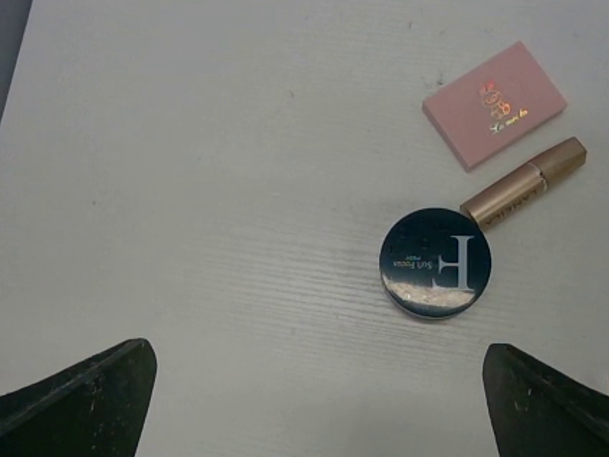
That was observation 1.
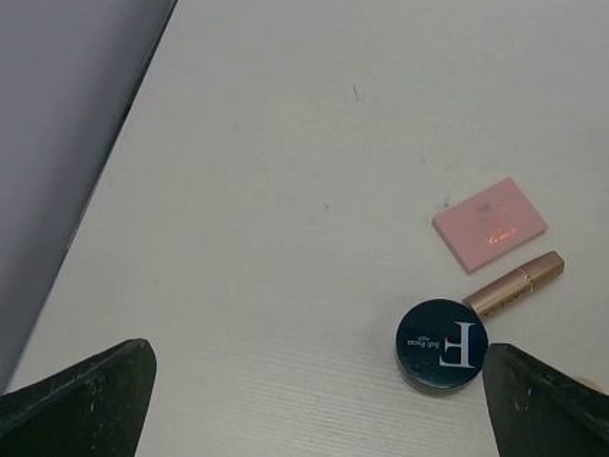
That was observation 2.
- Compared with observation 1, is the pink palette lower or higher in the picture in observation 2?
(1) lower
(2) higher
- 1
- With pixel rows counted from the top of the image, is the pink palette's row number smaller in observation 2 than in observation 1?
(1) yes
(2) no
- 2
